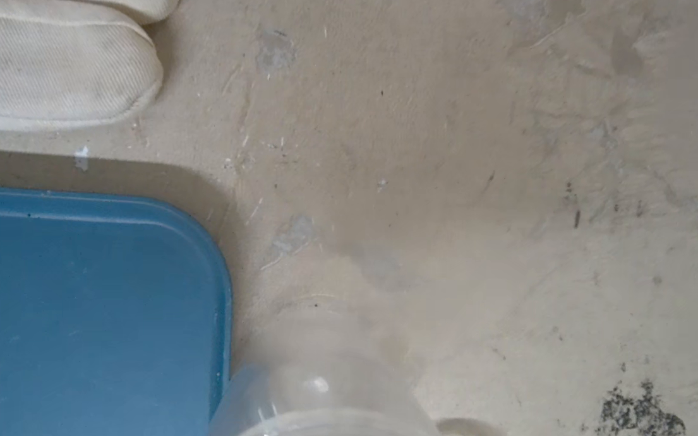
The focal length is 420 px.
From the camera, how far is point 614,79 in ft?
0.680

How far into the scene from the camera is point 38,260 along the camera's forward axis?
15.3cm

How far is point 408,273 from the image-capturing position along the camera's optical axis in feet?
0.606

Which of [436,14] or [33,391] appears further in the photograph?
[436,14]

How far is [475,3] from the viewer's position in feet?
0.644

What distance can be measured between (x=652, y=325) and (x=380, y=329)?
0.432ft

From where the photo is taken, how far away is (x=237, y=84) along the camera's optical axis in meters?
0.175

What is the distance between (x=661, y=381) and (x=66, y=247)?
0.883 feet

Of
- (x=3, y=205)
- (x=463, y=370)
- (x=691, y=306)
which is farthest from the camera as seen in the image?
(x=691, y=306)

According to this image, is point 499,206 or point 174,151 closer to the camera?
point 174,151

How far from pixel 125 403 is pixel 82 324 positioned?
3.4 cm

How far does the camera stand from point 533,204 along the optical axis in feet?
0.647

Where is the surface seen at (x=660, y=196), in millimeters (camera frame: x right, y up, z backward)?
(143, 8, -209)

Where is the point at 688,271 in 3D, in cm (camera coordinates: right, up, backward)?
(16.0, -2.5, -21.1)

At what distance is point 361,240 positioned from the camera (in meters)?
0.181

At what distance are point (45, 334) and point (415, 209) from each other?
156 mm

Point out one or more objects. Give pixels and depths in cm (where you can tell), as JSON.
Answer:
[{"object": "jar", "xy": [309, 414]}, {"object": "grey bench", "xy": [571, 127], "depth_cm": 20.2}]

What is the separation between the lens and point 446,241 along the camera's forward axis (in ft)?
0.619
